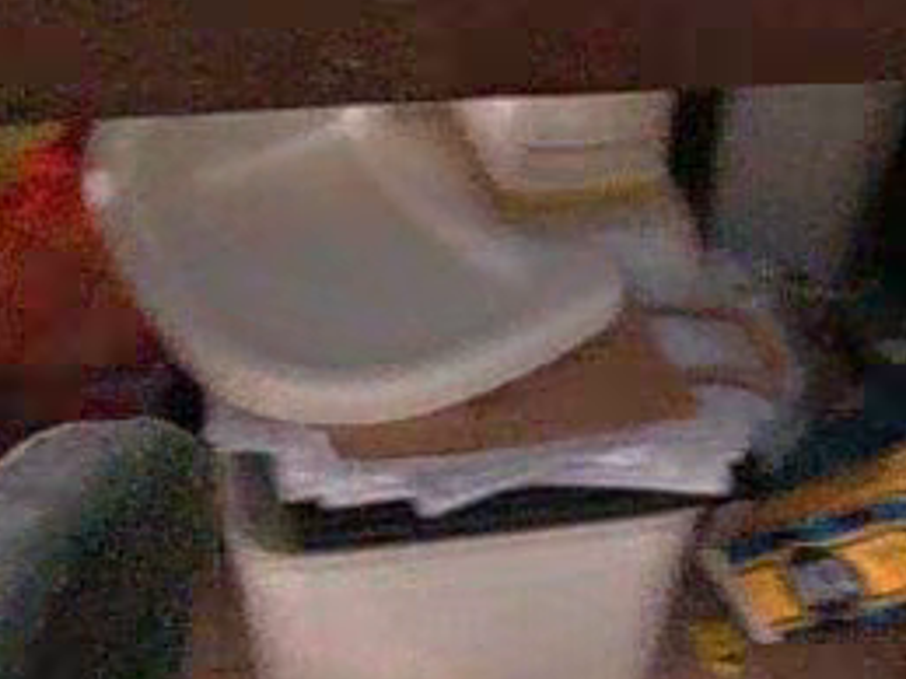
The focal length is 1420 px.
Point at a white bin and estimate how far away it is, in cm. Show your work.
Pixel: (459, 596)
Endpoints: (239, 594), (659, 642)
Apparent size = sqrt((659 - 239)**2 + (642 - 594)**2) = 423 px
Actual size ~ 32.0 cm
Depth = focal length * actual size / apparent size = 1420 * 32.0 / 423 = 107.4 cm
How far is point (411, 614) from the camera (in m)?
1.005
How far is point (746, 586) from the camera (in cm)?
109.1
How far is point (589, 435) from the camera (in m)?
0.951
